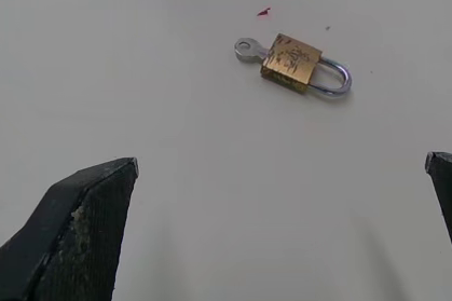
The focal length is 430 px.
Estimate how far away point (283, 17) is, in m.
0.222
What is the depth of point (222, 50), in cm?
20.6
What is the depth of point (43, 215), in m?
0.069
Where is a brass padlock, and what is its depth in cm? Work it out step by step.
Pixel: (290, 63)
Edge pixels: (239, 40), (350, 89)
Span in the image = sqrt((350 - 239)**2 + (89 - 40)**2) = 121 px
Physical span ~ 5.9 cm
Depth = focal length * physical span / span in the image = 430 * 5.9 / 121 = 21.0 cm
